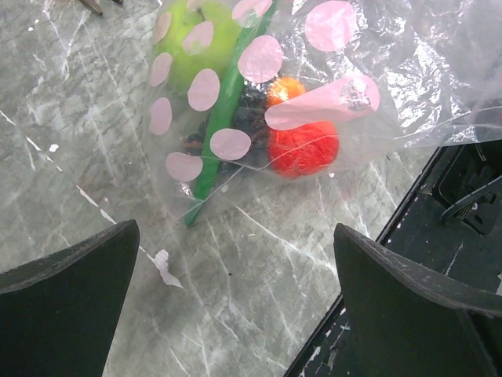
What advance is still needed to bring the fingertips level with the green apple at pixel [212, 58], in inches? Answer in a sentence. To be level with the green apple at pixel [212, 58], the gripper must still advance 4.3 in.
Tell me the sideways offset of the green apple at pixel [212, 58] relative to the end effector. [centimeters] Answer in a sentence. In the left-right direction, the green apple at pixel [212, 58] is displaced from the claw by 1.8 cm left.
